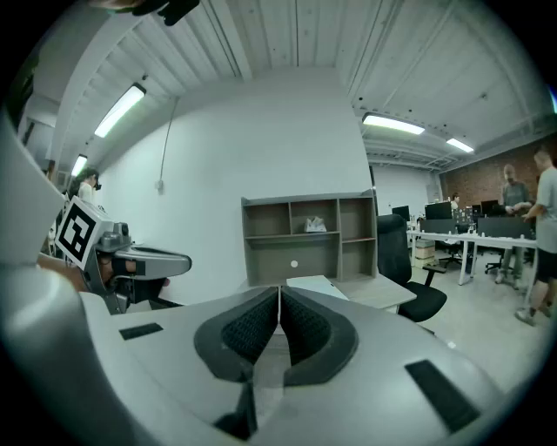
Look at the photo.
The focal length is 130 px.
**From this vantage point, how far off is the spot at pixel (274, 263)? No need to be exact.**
959 mm.

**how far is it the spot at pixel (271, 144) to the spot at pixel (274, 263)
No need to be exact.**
939 mm.

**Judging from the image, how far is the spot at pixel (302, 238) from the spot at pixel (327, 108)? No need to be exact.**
1165 mm.

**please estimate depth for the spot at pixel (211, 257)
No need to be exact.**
1011 mm.

